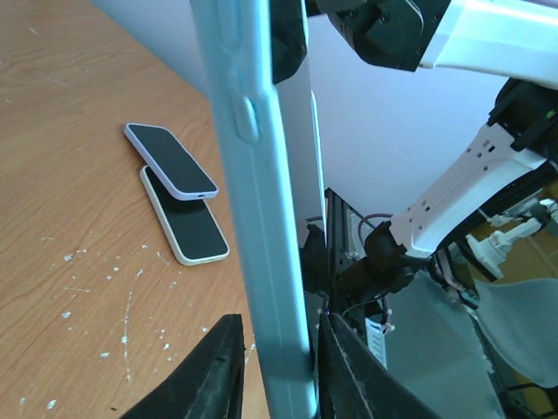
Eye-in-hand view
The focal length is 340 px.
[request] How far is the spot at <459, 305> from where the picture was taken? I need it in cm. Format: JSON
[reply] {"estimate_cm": 94.6}
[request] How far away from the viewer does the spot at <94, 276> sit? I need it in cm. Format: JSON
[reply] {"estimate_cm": 31.9}
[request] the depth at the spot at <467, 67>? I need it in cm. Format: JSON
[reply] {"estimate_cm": 27.5}
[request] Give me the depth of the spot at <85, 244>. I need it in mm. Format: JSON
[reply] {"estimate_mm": 333}
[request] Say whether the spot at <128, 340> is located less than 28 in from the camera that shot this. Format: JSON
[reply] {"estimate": true}
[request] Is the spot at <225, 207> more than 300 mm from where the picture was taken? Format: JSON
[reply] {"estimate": true}
